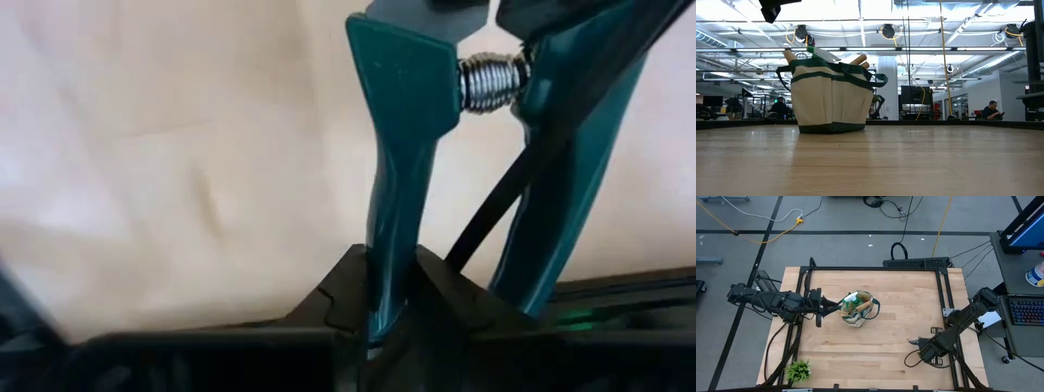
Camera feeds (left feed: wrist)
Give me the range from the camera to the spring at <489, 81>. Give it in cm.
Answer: 7
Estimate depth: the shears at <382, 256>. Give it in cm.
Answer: 9
